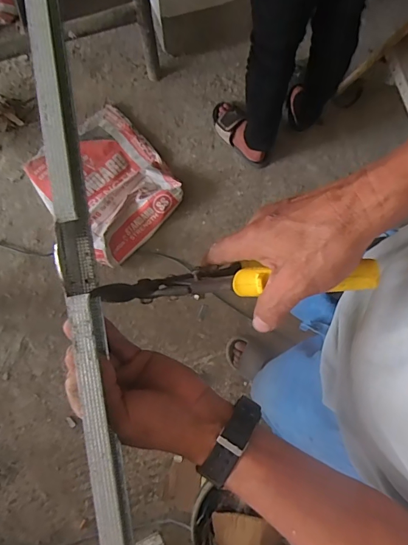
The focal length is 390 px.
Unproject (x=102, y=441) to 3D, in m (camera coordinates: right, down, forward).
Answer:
(-0.080, 0.134, 0.310)

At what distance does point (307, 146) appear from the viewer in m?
1.488

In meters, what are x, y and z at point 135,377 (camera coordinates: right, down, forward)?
(-0.065, 0.099, 0.373)

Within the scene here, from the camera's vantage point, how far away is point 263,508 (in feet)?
1.043

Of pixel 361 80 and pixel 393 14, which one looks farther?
pixel 393 14

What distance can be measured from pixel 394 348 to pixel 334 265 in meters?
0.112

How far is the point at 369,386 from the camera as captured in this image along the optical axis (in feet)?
1.159

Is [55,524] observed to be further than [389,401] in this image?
Yes

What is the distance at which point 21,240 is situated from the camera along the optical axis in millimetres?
1400

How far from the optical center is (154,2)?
4.218 ft

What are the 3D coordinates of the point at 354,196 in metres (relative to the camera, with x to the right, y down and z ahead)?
(0.100, -0.050, 0.265)

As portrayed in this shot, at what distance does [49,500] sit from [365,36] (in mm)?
2052

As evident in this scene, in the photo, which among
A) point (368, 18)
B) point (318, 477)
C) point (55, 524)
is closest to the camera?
point (318, 477)

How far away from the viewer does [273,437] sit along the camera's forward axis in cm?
35.2

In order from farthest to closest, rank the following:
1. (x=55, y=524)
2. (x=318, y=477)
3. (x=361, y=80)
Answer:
1. (x=361, y=80)
2. (x=55, y=524)
3. (x=318, y=477)

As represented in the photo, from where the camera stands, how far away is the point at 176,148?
1466 millimetres

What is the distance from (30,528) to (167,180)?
4.067ft

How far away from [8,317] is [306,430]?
114.4 centimetres

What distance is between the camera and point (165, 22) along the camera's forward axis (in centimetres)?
136.2

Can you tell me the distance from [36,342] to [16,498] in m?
0.505

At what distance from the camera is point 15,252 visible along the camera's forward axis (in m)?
1.396

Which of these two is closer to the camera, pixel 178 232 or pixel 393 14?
pixel 178 232

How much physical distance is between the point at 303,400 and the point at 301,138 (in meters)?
1.150
